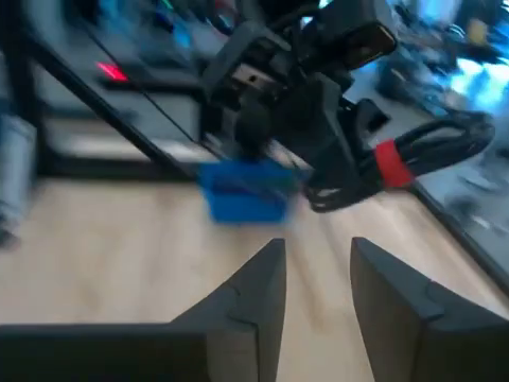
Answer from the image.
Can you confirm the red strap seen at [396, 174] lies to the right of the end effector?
Yes
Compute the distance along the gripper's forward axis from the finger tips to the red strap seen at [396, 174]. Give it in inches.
Roughly 4.2 in ahead of the tips.
